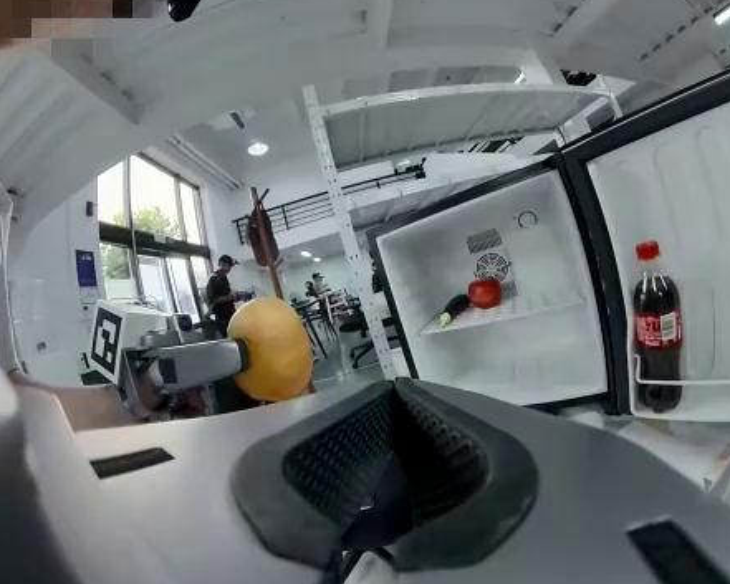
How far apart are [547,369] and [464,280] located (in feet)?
0.997

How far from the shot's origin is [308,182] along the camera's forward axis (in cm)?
584.2

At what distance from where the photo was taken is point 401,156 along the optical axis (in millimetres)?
1464

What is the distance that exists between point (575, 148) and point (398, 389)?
0.385m

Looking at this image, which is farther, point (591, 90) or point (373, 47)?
point (373, 47)

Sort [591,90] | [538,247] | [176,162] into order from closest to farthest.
1. [538,247]
2. [591,90]
3. [176,162]

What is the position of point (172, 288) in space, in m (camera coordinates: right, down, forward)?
(-3.671, 0.034, 4.269)

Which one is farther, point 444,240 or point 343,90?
point 343,90

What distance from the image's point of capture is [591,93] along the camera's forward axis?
86.5 centimetres

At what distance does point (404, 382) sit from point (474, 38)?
2486 millimetres

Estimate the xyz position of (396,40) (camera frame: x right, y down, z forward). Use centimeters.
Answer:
(17.9, -182.8, 127.7)

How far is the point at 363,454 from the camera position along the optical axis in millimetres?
89

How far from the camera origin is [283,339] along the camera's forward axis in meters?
0.183

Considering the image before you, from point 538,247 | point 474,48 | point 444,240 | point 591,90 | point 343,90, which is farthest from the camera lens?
point 343,90

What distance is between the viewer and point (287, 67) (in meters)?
1.320

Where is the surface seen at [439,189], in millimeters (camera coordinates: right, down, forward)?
(304, -422, 940)

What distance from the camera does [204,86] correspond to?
4.230ft

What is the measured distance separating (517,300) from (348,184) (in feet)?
17.544

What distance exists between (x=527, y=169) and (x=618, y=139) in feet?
0.511

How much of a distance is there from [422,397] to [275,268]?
114.5 centimetres

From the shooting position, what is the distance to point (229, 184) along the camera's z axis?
19.789 feet

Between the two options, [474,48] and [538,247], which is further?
[474,48]

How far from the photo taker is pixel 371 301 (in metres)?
0.915
